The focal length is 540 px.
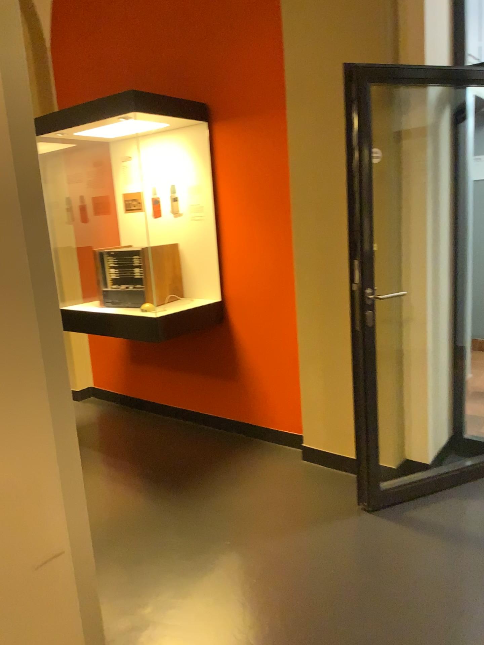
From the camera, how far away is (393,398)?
2756 millimetres

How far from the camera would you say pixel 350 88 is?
7.45 ft

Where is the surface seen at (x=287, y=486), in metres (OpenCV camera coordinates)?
(0.25, 0.91, 2.84)

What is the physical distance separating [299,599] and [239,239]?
2000 mm

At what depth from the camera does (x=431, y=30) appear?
2461 mm

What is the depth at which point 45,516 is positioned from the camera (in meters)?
1.02

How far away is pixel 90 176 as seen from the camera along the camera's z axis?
13.3ft

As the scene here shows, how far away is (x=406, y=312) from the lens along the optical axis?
2.72 metres

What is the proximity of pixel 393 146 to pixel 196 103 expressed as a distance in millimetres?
1269

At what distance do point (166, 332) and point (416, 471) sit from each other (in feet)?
5.08

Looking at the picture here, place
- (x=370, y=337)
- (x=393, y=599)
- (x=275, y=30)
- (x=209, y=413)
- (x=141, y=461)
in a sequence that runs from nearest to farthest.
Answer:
1. (x=393, y=599)
2. (x=370, y=337)
3. (x=275, y=30)
4. (x=141, y=461)
5. (x=209, y=413)

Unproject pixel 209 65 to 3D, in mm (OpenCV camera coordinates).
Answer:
(-188, -1485, 3180)

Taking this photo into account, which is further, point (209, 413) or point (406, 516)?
point (209, 413)

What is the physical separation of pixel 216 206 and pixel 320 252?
0.83 m

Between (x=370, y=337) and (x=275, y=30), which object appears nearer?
(x=370, y=337)

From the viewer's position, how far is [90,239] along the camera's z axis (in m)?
4.16

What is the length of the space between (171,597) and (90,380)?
2794mm

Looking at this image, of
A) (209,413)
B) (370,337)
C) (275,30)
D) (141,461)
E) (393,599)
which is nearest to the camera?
(393,599)

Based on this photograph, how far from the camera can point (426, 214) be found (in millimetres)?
2629

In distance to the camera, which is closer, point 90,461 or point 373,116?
point 373,116

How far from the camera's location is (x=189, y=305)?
321 centimetres

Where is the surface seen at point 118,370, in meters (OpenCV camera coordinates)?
(-0.97, 0.44, 4.26)

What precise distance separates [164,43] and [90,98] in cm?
76
